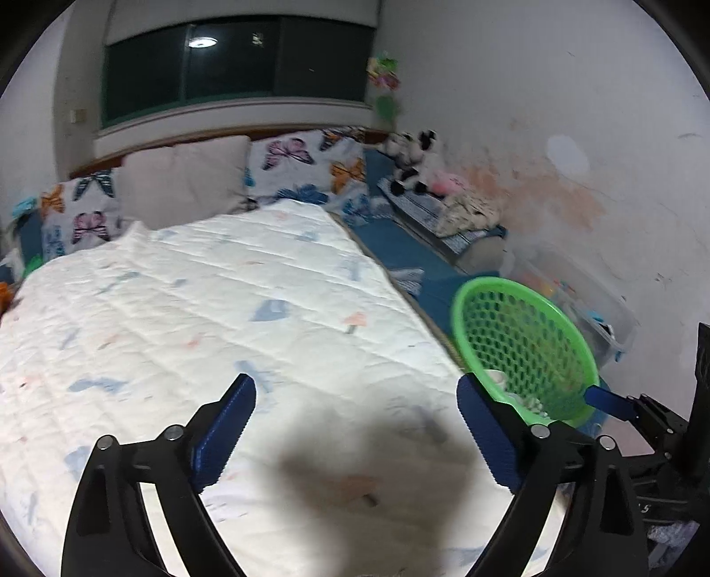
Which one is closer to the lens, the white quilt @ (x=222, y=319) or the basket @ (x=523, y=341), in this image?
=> The white quilt
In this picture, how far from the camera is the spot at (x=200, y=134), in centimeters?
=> 130.7 cm
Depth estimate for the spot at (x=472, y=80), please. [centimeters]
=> 88.0 cm
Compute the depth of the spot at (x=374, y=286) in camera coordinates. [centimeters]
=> 36.8 cm
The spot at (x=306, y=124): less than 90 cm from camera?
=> No
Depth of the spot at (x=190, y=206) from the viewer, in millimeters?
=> 891 mm
